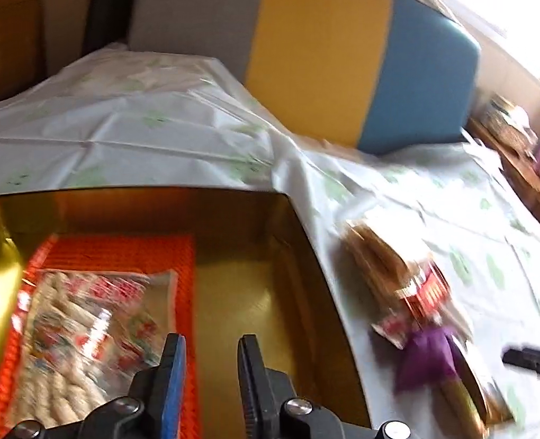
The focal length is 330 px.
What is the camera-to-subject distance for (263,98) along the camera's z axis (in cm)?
92.7

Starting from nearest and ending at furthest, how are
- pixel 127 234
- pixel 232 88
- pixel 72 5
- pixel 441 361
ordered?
pixel 441 361 < pixel 127 234 < pixel 232 88 < pixel 72 5

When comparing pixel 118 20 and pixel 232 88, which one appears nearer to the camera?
pixel 232 88

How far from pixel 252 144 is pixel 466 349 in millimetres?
364

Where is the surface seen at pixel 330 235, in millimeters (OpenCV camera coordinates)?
(64, 16, 338)

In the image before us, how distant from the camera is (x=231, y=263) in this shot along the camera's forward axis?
0.939 feet

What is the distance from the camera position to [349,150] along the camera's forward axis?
0.958m

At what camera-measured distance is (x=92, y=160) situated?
0.352 meters

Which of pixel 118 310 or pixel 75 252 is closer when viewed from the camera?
pixel 118 310

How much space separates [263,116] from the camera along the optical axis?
32.09 inches

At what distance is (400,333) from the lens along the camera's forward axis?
261mm

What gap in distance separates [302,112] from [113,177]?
2.387 ft

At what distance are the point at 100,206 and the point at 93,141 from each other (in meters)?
0.176

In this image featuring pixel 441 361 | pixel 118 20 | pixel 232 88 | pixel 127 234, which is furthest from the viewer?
pixel 118 20

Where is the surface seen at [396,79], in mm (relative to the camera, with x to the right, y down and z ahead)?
(406, -434, 892)

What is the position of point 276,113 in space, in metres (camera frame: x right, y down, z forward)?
(0.027, -0.319, 0.951)

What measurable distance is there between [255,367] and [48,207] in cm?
25.0

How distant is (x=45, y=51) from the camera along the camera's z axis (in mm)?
1000

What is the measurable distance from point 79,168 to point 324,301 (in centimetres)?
31.0

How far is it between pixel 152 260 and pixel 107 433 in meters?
0.207

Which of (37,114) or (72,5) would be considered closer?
(37,114)

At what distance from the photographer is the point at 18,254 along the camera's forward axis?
23.2 cm

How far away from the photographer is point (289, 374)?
0.225m
